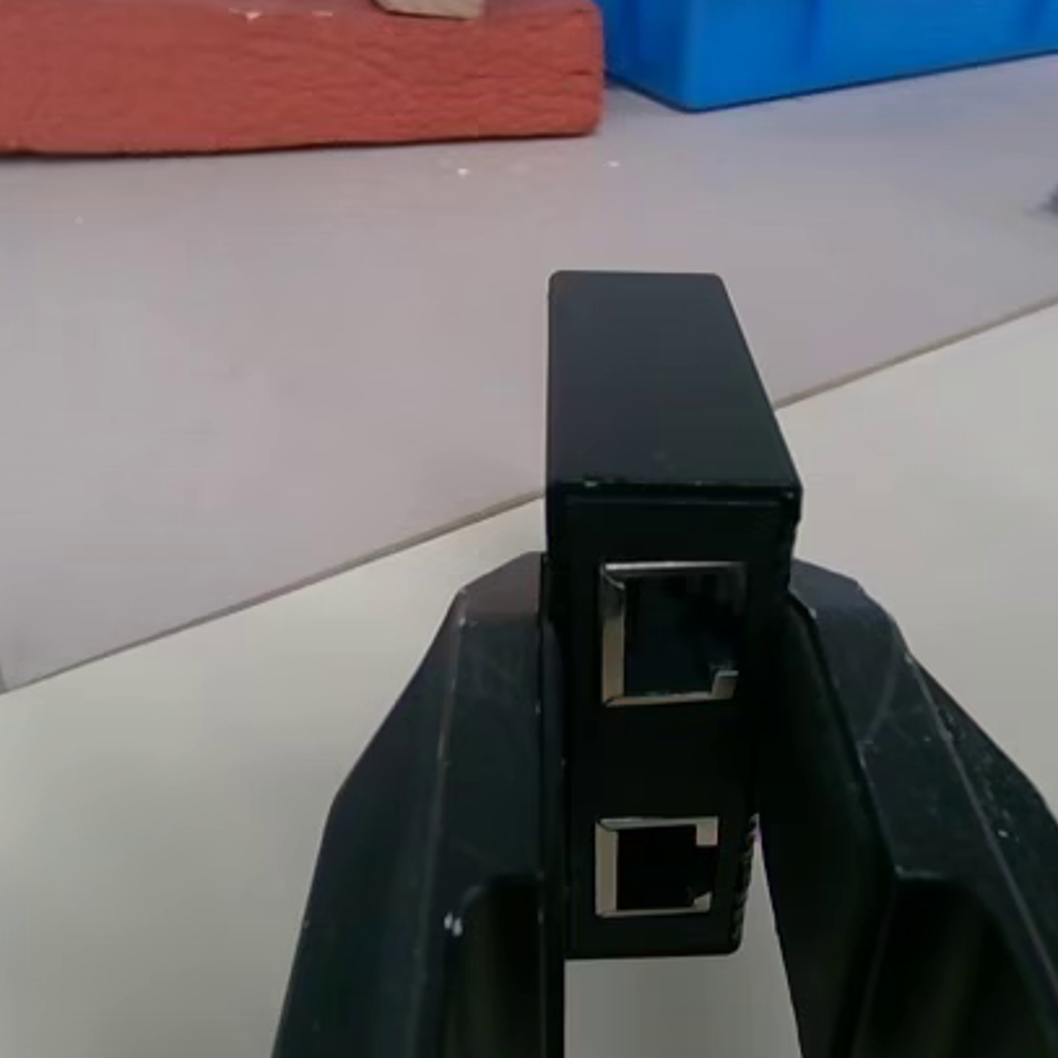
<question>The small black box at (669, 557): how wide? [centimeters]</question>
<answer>About 1.7 cm.</answer>
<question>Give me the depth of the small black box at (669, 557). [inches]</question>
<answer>3.0 in, roughly.</answer>
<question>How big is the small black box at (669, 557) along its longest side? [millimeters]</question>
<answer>68 mm.</answer>
